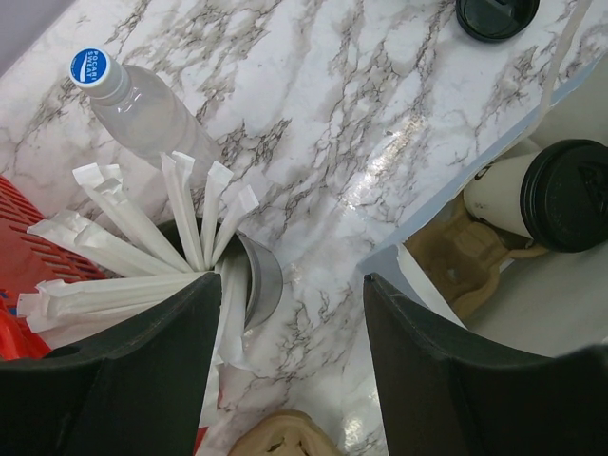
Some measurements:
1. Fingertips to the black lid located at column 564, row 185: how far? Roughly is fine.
About 0.25 m.
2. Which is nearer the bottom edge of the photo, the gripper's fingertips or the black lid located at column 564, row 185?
The gripper's fingertips.
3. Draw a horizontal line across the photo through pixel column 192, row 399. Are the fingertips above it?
Yes.
